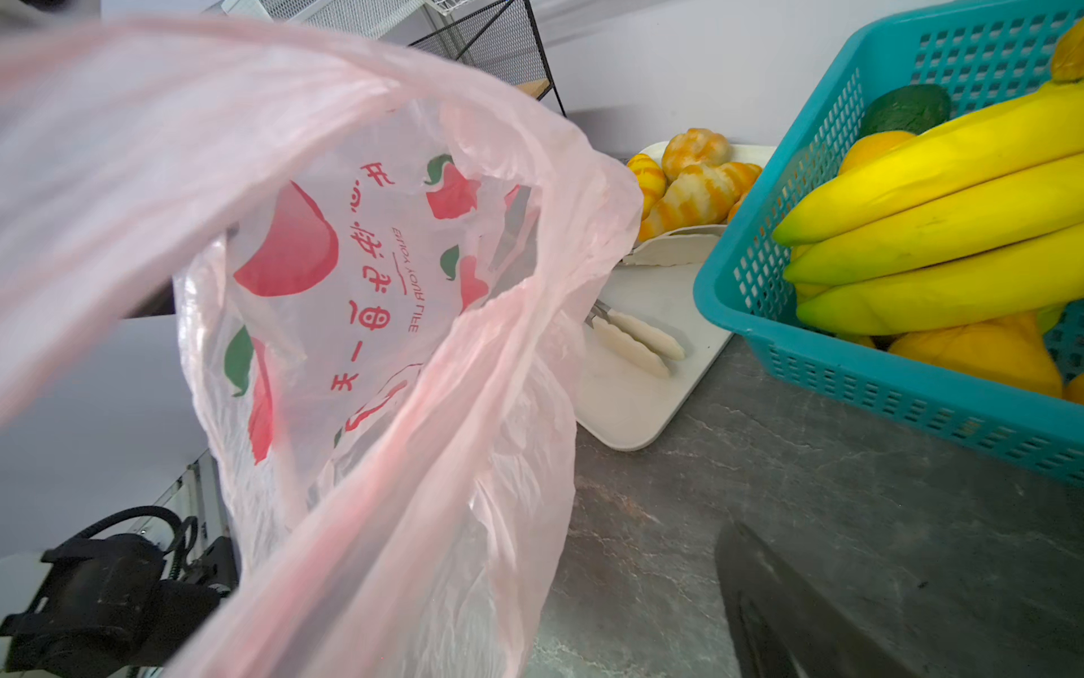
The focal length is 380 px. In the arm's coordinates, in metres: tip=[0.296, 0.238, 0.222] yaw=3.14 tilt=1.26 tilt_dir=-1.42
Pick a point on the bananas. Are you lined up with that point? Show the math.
Bananas: pixel (938, 235)
Spot straight below the gripper: (690, 642)
Error right in the picture ≈ 0.188 m
Error up in the picture ≈ 0.142 m
Picture right, in the arm's axes = (cos(yaw), sin(yaw)) = (cos(3.14), sin(3.14)) = (-1.000, 0.002)
Picture up, in the arm's axes = (-sin(yaw), cos(yaw)) = (-0.002, -1.000)
Move = error right × picture right + error up × picture up = 0.188 × (-1.000, 0.002) + 0.142 × (-0.002, -1.000) = (-0.188, -0.142) m
Target = tip + move = (0.296, 0.238) + (-0.188, -0.142) = (0.108, 0.096) m
Distance to move = √((-0.188)² + (-0.142)²) = 0.236 m
Lined up (within 0.02 m)? 0.236 ≥ 0.02, so no
